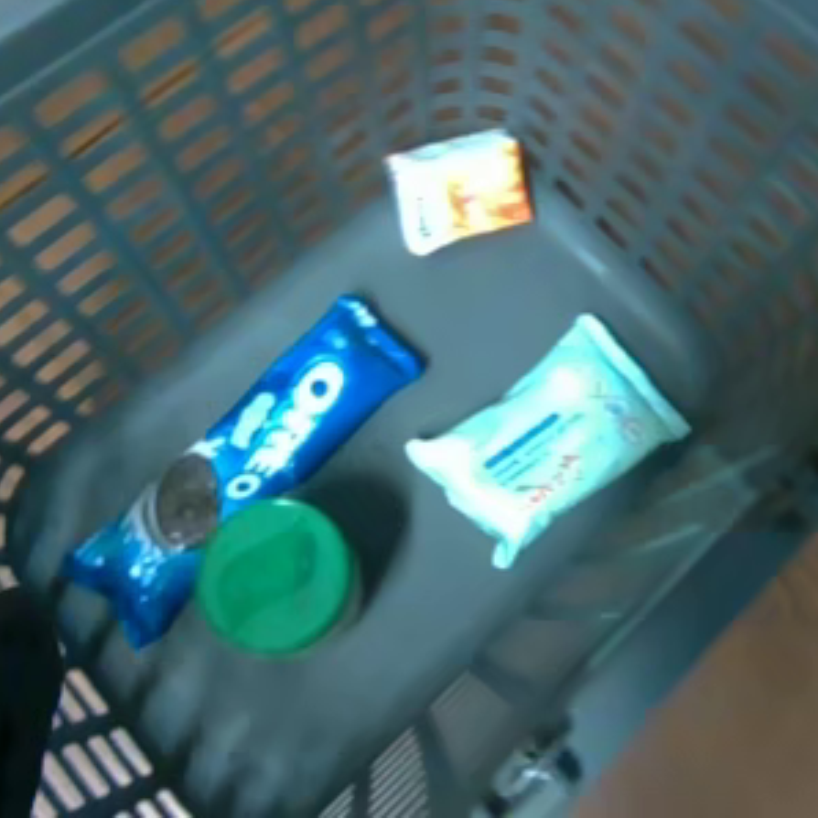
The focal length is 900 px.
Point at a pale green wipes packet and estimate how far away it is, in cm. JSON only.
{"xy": [583, 418], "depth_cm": 47.6}
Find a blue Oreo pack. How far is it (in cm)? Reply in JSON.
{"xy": [349, 363], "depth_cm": 48.1}
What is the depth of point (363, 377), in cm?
48.0
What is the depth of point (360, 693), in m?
0.444
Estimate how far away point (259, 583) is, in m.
0.382
